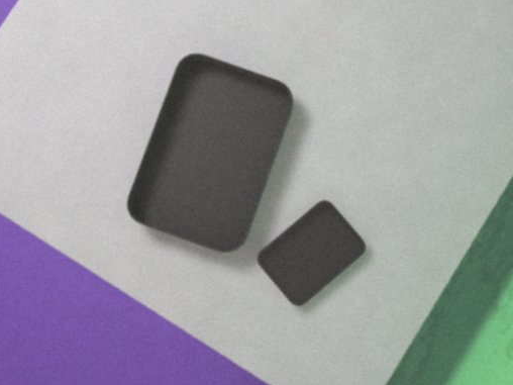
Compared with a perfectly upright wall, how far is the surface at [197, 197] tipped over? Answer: 90 degrees
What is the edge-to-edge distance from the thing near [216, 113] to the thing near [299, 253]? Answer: 0.027 metres
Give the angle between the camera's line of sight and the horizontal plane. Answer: 83 degrees
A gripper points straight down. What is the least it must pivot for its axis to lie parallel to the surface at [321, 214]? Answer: 90 degrees
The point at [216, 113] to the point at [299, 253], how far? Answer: 0.247 metres
